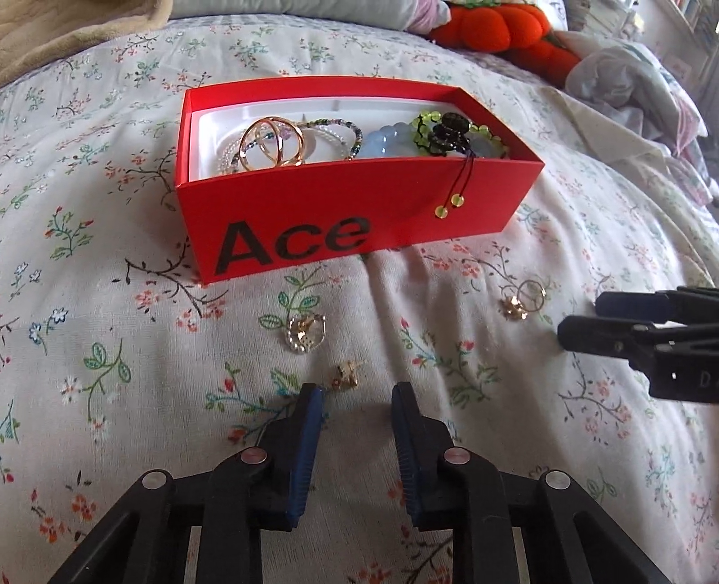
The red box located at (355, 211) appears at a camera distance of 5.4 in.
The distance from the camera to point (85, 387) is 3.6 in.
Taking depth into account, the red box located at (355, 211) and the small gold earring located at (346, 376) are 2.7 in apart.
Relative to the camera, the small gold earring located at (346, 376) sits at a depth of 5.0 in.
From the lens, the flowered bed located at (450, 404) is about 5.0 in away.
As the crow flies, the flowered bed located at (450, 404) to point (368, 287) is 2.6 in.
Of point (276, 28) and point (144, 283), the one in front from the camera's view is point (144, 283).
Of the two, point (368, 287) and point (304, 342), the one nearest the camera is point (304, 342).
